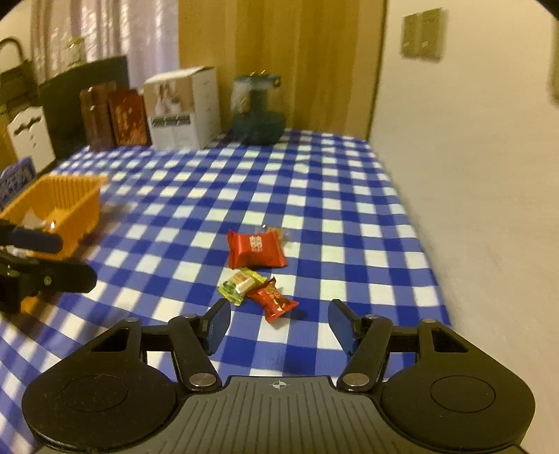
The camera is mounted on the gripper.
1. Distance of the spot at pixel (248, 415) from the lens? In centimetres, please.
4.6 centimetres.
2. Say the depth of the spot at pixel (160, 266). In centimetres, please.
29.3 centimetres.
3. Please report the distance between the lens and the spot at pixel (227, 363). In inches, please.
8.2 inches.
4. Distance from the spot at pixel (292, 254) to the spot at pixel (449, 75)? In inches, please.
12.8 inches.
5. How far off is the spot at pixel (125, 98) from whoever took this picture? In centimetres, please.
50.8 centimetres.
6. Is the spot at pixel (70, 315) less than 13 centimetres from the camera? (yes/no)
No.
